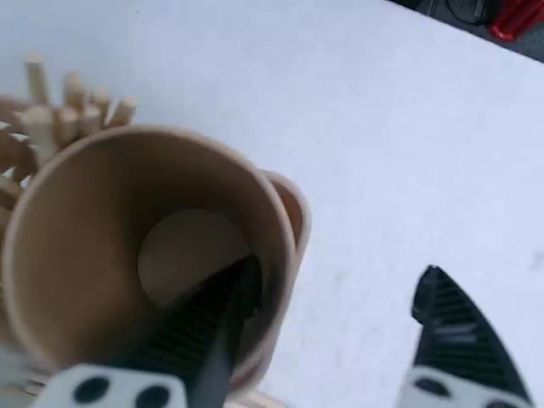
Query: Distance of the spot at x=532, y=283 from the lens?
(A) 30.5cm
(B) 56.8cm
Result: (A)
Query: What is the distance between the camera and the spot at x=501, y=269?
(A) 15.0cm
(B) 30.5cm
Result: (B)
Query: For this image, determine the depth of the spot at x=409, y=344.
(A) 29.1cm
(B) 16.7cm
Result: (A)
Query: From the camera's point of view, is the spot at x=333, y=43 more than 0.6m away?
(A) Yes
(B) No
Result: (B)
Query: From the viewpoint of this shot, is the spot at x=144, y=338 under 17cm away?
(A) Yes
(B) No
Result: (A)
